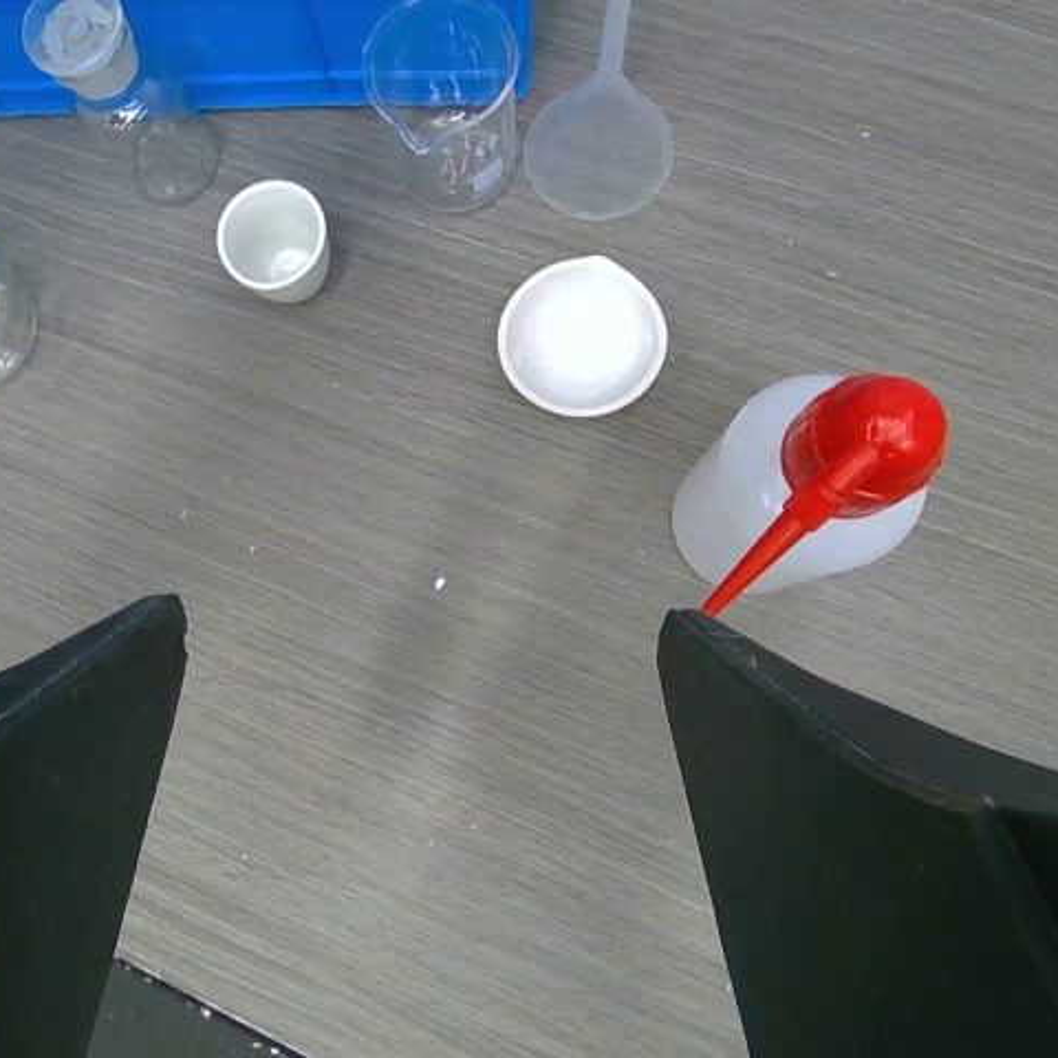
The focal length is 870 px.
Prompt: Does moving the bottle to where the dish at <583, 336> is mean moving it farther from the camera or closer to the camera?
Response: farther

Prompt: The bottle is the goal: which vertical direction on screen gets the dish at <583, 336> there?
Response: down

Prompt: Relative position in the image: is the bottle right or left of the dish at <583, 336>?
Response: right

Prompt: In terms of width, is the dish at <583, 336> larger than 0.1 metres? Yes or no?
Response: no

